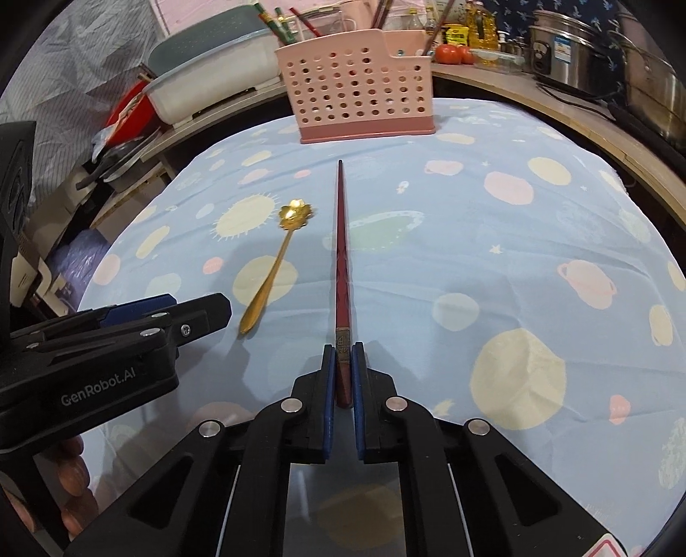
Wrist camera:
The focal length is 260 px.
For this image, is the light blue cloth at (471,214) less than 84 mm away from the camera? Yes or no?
No
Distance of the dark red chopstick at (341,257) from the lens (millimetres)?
169 mm
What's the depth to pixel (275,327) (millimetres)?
149 mm
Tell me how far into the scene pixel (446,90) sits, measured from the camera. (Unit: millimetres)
550 mm
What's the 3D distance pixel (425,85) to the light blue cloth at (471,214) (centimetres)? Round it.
20 cm
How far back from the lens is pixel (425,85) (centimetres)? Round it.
24 cm
